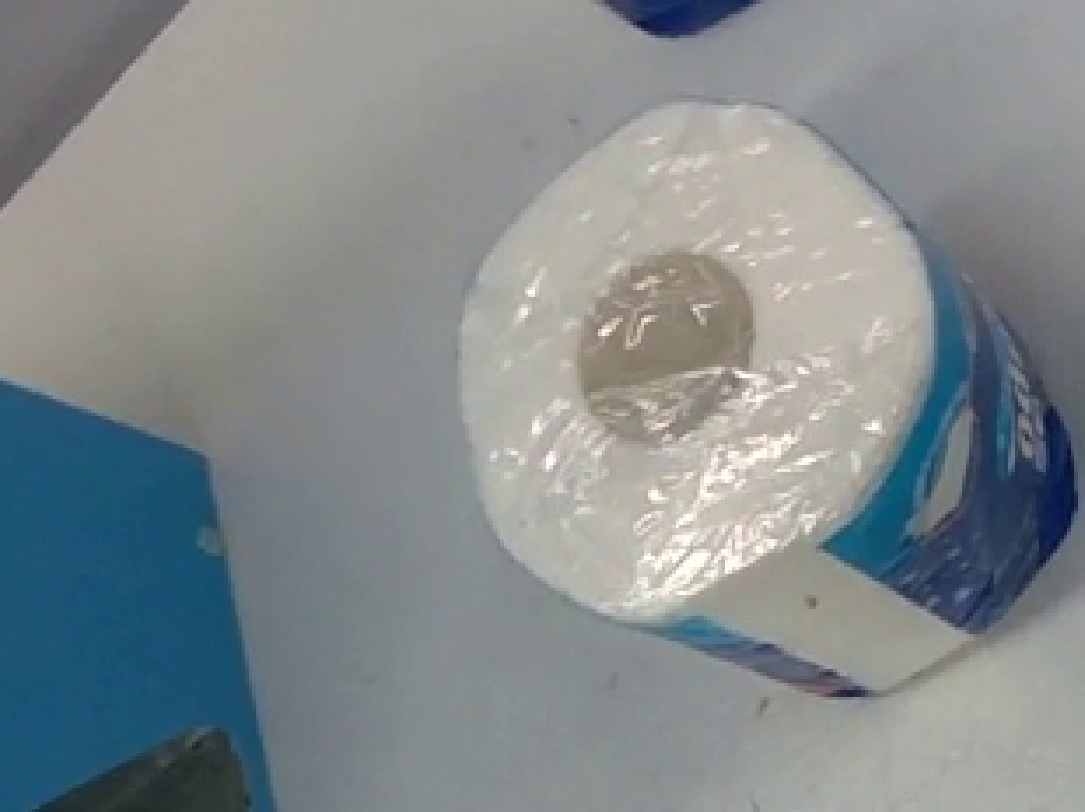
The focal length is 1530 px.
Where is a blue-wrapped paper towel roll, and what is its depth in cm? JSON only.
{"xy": [754, 404], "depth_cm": 29.0}
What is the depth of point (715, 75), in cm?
44.8
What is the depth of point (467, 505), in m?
0.459
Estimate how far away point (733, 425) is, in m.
0.291
